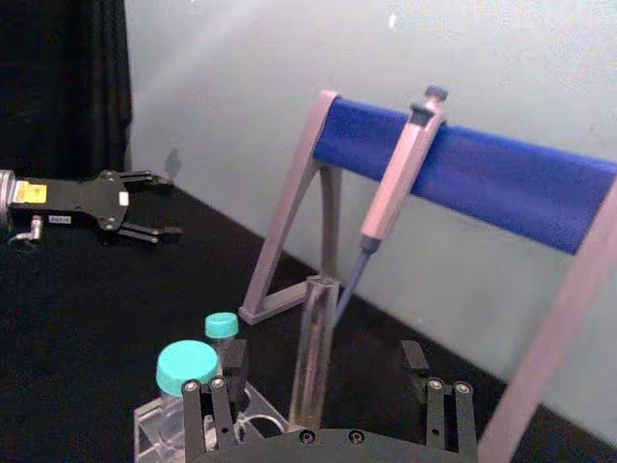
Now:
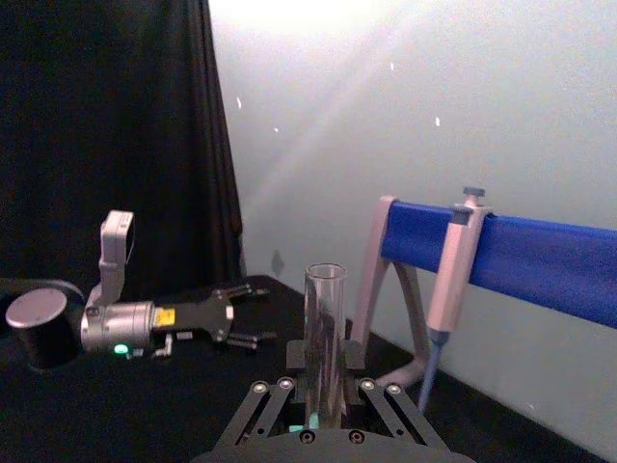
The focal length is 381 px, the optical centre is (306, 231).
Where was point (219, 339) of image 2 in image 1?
[109, 227]
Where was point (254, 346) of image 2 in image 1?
[154, 240]
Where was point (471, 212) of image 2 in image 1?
[432, 114]
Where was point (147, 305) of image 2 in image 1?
[5, 174]
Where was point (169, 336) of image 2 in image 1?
[37, 217]
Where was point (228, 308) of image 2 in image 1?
[122, 193]
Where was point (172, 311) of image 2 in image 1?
[42, 187]
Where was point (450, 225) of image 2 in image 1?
[407, 125]
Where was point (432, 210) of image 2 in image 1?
[381, 112]
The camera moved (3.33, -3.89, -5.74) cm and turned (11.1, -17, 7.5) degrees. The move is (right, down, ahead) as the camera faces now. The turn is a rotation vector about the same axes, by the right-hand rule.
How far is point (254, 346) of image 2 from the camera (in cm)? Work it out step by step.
In image 1: (154, 240)
Lens distortion: small
Corrected for the turn = (154, 240) rotated by (-11.1, 17, -7.5) degrees = (279, 324)
Parallax in x = 279 − 254 = 25 px
Pixels from centre = 279 − 306 = -27 px
Depth = (focal length × move right − pixels from centre × move ahead) / parallax = (381 × 3.33 − (-27) × (-5.74)) / 25 = (1268.73 − 154.98) / 25 = 1113.75 / 25 = 44.5 cm
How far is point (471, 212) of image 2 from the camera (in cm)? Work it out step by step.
In image 1: (432, 114)
Lens distortion: small
Corrected for the turn = (432, 114) rotated by (-11.1, 17, -7.5) degrees = (551, 155)
Parallax in x = 551 − 471 = 80 px
Pixels from centre = 551 − 306 = 245 px
Depth = (focal length × move right − pixels from centre × move ahead) / parallax = (381 × 3.33 − 245 × (-5.74)) / 80 = (1268.73 − (-1406.3)) / 80 = 2675.03 / 80 = 33.4 cm
